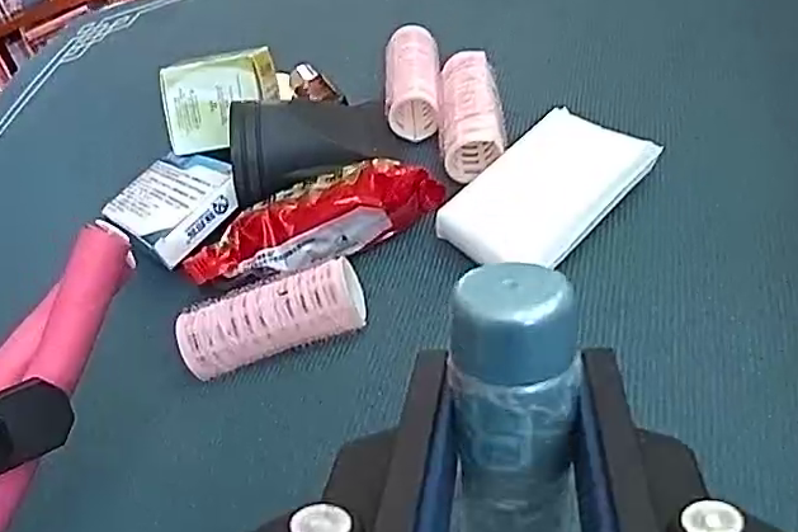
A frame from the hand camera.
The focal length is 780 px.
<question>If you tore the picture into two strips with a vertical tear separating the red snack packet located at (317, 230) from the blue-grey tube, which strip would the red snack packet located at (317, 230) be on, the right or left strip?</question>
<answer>Left.</answer>
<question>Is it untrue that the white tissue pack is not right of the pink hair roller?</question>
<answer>Yes.</answer>
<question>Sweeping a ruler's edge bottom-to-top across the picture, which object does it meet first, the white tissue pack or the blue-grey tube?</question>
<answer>The blue-grey tube.</answer>
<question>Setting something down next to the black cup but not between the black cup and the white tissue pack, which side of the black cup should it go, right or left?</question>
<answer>Left.</answer>
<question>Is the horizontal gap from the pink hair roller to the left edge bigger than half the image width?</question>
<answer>No.</answer>
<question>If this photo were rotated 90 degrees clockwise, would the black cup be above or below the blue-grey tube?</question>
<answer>Above.</answer>
